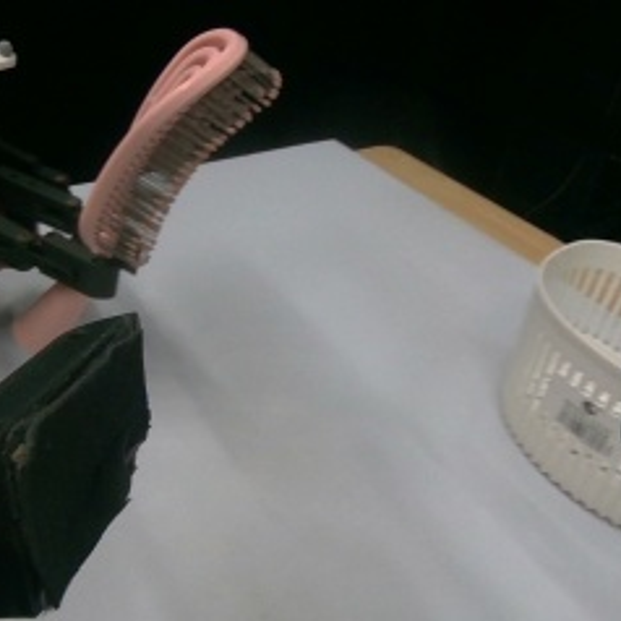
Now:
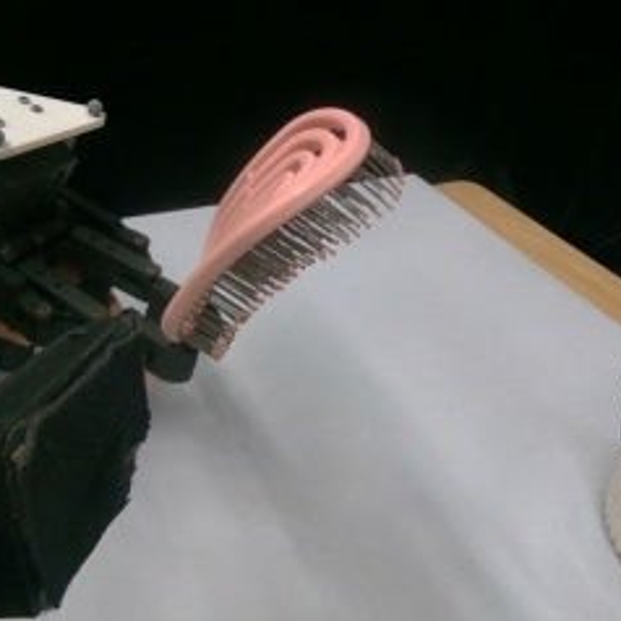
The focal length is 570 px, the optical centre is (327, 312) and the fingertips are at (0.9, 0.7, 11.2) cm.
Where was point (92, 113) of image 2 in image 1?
[3, 53]
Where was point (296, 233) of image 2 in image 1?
[193, 119]
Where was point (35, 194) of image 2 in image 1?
out of view
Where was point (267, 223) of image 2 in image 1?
[160, 115]
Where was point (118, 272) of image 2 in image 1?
[42, 207]
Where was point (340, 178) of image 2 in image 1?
[221, 76]
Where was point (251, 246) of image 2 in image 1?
[149, 139]
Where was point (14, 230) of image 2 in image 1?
out of view
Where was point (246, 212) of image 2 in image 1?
[145, 114]
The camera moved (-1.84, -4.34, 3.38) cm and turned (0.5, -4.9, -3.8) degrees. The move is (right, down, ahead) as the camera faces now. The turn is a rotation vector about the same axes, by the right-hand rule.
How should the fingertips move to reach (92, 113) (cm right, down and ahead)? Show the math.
Same point in image 1: (3, 53)
Lens distortion: small
Without the rotation = (3, 53) rotated by (-0.5, 4.9, 3.8) degrees = (82, 51)
Shift in y = 51 - 113 = -62 px
Pixels from centre = 51 - 312 = -261 px
Depth = (focal length * move down - pixels from centre * move ahead) / shift = (570 * (-4.34) - (-261) * 3.38) / (-62) = (-2473.8 - (-882.18)) / (-62) = -1591.62 / (-62) = 25.7 cm
Right of the camera ~ -10.7 cm
Down from the camera ~ -9.0 cm
Offset = (right, down, depth) - fingertips = (-10.7, -9.0, 25.7) - (0.9, 0.7, 11.2) = (-11.6, -9.7, 14.5) cm
Between the fingers? no
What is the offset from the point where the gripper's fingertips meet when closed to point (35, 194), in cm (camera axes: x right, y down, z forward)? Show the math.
Same point in image 1: out of view, so can't triangulate
Estimated depth ~ 25.6 cm
Right of the camera ~ -13.3 cm
Down from the camera ~ -5.3 cm
Offset = (right, down, depth) - fingertips = (-13.3, -5.3, 25.6) - (0.9, 0.7, 11.2) = (-14.2, -6.0, 14.4) cm
Between the fingers? no
